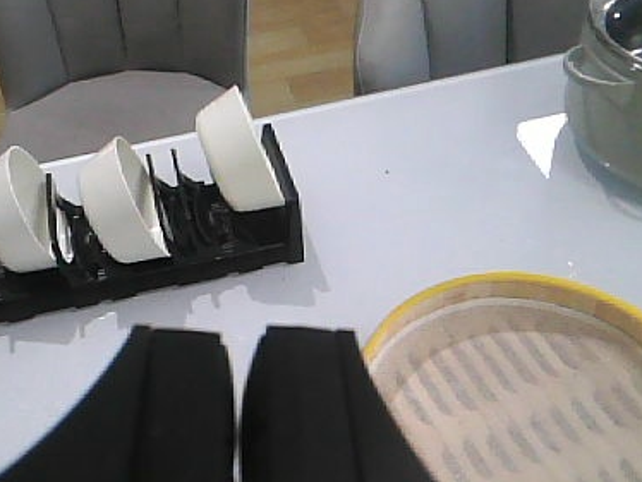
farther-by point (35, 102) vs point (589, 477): 0.985 m.
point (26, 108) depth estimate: 1.500 m.
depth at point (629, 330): 0.580 m.
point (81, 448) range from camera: 0.082 m.
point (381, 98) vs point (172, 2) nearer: Point (381, 98).
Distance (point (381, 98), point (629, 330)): 0.467 m.
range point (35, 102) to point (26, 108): 0.022 m.
